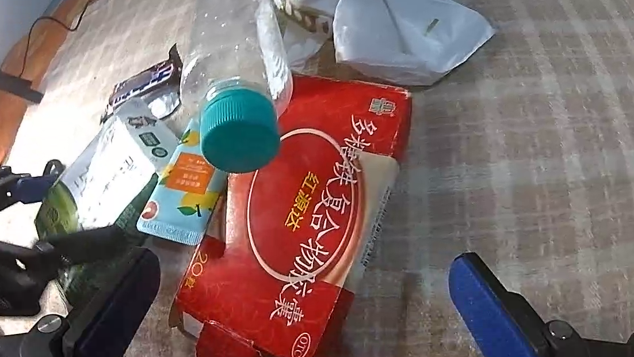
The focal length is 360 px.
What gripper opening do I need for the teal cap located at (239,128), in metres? 0.03 m
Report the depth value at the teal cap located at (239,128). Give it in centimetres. 13 cm
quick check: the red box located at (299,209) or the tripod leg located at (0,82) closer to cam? the red box
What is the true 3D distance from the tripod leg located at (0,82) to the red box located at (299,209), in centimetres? 44 cm
